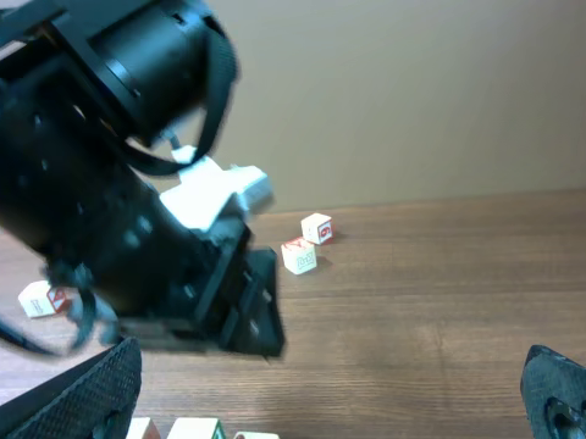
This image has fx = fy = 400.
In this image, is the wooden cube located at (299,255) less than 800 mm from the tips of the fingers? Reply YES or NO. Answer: YES
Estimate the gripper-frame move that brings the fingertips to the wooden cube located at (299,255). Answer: left: 40 mm; down: 161 mm; forward: 332 mm
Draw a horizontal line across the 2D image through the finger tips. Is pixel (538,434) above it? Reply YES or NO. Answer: NO
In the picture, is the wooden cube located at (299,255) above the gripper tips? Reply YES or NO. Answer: YES
